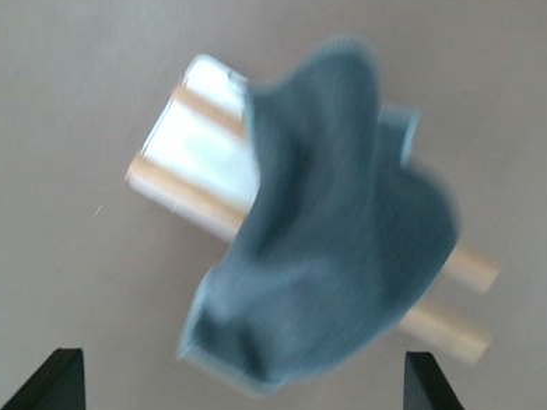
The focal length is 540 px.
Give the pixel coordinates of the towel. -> <318, 239>
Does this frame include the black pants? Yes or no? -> No.
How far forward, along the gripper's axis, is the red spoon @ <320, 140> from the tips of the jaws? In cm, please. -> No red spoon in view.
